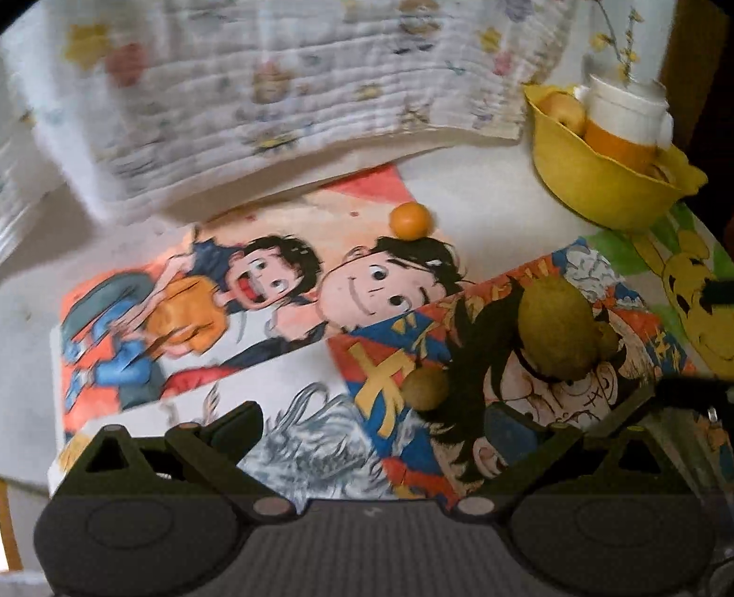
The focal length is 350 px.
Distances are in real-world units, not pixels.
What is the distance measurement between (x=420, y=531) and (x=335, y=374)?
17.1 cm

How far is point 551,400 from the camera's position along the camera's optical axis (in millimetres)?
205

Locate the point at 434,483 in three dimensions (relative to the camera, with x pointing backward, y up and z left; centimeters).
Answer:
(-17.8, -10.6, -3.9)

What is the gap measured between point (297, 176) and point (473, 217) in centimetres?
16.3

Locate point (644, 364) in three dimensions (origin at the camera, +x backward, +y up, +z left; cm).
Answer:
(-21.0, -4.9, -22.2)

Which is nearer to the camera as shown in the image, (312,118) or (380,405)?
(380,405)

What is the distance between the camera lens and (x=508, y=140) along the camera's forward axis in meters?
0.358

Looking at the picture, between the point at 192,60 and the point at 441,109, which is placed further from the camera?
the point at 441,109

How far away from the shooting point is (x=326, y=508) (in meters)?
0.057

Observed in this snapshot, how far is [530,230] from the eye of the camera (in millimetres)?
300

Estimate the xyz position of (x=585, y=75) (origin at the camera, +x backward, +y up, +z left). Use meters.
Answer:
(-0.313, 0.291, -0.275)

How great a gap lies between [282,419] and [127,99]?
0.694 ft

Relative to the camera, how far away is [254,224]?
294 mm

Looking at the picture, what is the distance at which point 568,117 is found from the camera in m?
0.272

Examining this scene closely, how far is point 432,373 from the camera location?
0.657 feet

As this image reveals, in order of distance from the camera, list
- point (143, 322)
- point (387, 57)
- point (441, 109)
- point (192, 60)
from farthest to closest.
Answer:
point (441, 109), point (143, 322), point (387, 57), point (192, 60)

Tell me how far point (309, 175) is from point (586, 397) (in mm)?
277

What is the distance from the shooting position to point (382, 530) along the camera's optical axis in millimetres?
51

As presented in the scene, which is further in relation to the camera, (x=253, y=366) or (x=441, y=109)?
(x=441, y=109)

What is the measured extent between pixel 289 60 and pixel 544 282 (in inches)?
8.83

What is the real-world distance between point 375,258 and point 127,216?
0.190 meters

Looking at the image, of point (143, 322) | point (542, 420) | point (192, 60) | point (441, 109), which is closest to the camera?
point (192, 60)

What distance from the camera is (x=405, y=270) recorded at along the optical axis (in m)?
0.275
